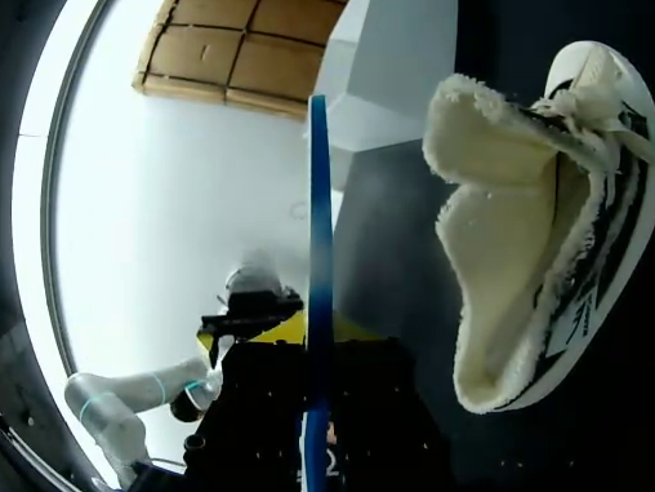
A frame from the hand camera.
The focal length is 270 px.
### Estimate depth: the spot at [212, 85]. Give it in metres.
1.131 metres

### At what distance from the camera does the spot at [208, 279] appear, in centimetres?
151.6 centimetres

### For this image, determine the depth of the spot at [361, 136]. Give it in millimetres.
460 millimetres

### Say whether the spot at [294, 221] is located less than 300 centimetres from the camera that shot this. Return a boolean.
true

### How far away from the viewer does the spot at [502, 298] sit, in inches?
5.9 inches

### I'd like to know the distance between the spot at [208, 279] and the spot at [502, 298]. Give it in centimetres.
160.5 centimetres

